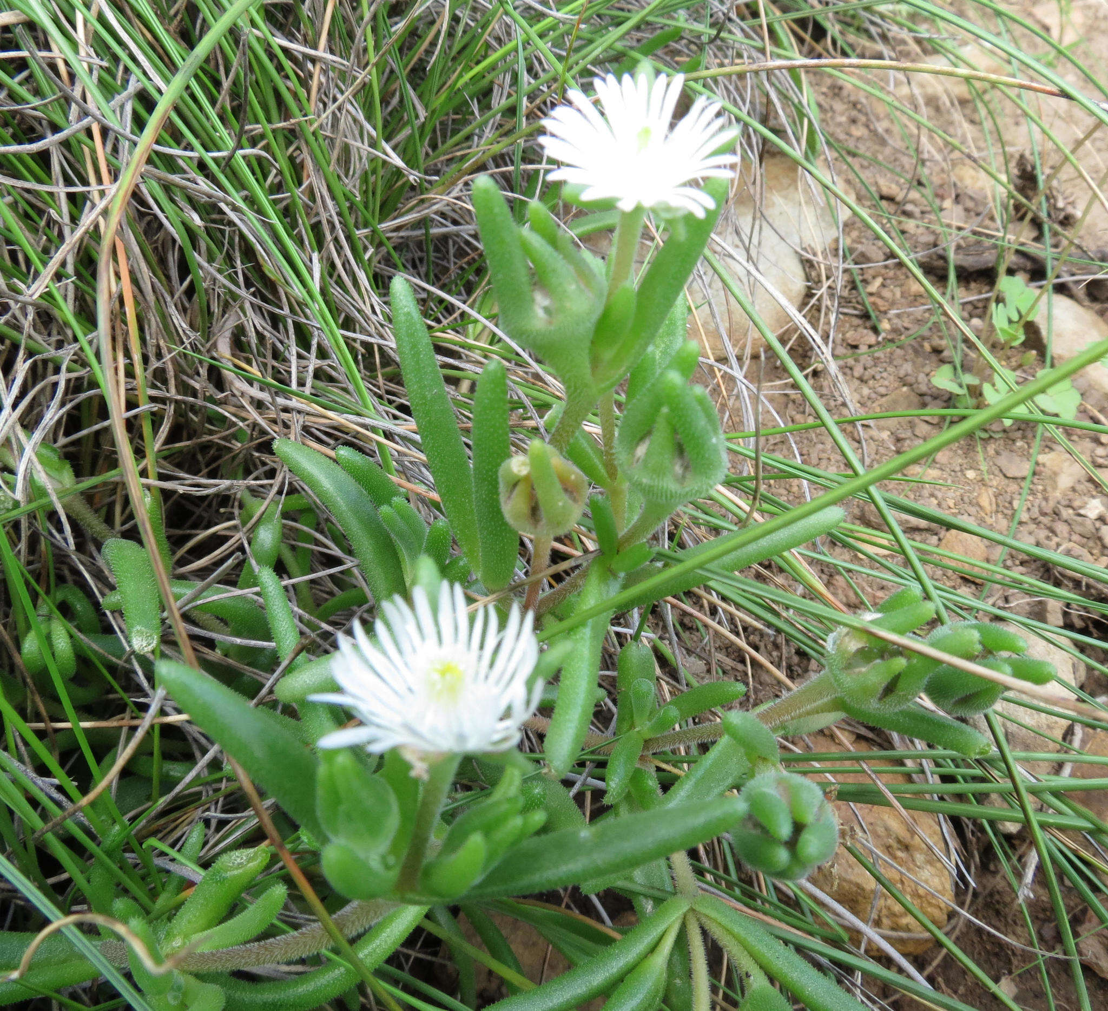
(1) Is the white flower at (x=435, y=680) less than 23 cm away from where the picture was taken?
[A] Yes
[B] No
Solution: [A]
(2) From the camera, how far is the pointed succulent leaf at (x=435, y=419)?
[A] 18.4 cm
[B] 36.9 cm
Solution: [A]
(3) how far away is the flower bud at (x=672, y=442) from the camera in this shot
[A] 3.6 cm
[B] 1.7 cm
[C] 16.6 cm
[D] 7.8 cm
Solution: [C]
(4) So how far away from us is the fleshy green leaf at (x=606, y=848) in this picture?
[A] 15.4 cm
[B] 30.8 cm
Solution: [A]
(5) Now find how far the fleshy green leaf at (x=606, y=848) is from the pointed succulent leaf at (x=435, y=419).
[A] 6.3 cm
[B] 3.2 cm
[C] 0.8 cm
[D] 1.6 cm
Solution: [A]
